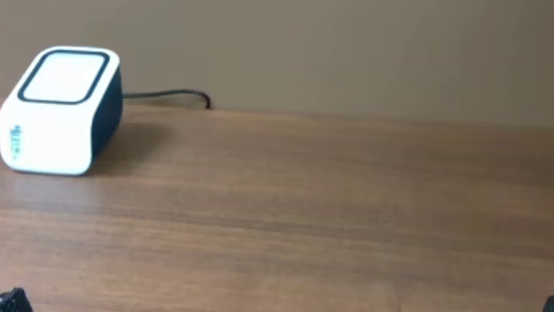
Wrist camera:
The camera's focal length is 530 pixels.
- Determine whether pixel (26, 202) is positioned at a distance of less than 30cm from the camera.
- No.
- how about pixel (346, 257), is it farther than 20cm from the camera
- Yes.
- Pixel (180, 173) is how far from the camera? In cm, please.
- 50.8cm.
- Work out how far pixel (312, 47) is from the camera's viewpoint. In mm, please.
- 605mm.
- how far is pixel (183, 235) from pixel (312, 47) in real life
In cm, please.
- 28.7cm.
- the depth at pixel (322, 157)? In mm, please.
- 545mm.
